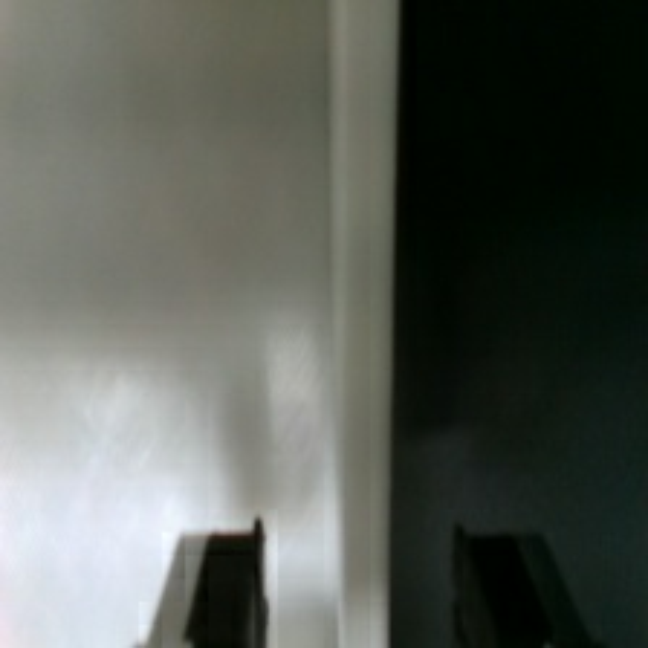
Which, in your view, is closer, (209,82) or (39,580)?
(209,82)

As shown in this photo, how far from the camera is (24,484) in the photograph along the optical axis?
10.3cm

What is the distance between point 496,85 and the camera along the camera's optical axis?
92 mm

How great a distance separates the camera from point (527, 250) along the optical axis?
99mm

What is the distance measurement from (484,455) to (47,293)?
0.099 meters

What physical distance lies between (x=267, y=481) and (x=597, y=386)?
78 millimetres

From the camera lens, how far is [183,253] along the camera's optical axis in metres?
0.095

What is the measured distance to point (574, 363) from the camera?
0.347ft

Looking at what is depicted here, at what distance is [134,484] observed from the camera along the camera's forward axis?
0.105 m

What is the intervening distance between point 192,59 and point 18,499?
70mm

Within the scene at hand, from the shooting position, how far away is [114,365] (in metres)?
0.099

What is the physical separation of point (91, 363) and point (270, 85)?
51 millimetres

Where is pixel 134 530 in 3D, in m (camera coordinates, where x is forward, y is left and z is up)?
(0.108, 0.046, -0.028)

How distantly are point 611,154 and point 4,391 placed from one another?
132 mm

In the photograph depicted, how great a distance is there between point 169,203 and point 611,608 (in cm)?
12.5

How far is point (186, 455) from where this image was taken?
0.104 meters

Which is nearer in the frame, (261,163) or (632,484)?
(261,163)

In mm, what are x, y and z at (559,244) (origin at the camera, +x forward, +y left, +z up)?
(99, -50, 9)

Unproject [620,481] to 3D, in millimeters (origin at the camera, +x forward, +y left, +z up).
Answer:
(114, -72, -23)

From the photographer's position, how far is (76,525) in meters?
0.106
